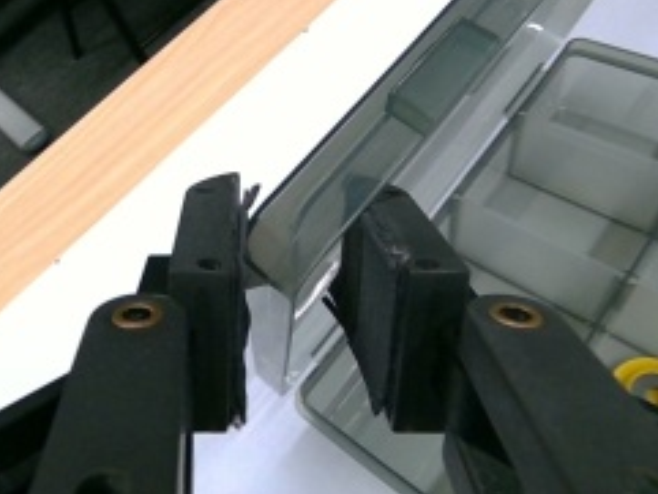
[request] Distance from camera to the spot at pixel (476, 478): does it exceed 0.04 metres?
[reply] yep
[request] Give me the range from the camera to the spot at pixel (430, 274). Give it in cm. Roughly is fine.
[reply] around 8 centimetres
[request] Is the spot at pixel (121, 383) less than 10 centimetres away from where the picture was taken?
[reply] yep
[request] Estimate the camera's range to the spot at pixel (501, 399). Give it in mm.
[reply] around 68 millimetres
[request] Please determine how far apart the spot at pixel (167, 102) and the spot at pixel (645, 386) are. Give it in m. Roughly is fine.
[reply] around 0.30 metres
